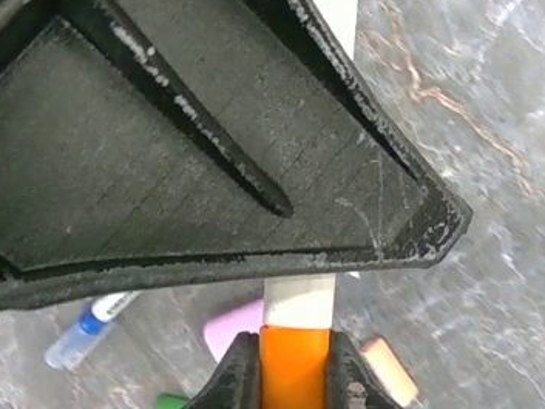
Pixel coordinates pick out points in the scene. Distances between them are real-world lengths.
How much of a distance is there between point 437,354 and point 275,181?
20.3 cm

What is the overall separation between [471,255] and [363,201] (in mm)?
170

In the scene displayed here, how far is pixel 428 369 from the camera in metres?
0.290

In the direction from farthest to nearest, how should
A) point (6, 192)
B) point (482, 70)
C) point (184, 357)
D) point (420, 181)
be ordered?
point (184, 357)
point (482, 70)
point (420, 181)
point (6, 192)

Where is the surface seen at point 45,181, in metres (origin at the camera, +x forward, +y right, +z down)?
(0.097, -0.032, -0.003)

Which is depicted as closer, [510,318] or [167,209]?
[167,209]

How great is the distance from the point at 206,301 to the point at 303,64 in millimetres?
214

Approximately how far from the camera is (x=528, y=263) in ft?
0.882

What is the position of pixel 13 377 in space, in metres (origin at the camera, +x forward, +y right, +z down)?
(0.351, -0.137, 0.091)

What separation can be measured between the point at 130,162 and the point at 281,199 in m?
0.025

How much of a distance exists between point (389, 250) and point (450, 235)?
15 millimetres

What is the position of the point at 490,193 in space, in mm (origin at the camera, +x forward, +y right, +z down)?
(267, 88, -4)

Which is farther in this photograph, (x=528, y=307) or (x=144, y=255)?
(x=528, y=307)

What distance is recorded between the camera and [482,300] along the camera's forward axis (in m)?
0.277

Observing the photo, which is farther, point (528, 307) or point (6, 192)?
point (528, 307)

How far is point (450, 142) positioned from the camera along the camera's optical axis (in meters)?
0.266

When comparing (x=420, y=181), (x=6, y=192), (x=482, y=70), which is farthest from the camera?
(x=482, y=70)

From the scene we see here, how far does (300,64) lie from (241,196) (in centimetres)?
2.4

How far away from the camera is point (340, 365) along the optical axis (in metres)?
0.116

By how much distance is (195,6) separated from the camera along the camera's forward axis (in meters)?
0.103

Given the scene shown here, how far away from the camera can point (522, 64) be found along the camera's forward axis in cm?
25.3

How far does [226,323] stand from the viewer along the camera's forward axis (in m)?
0.293

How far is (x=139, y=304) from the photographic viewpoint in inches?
12.62
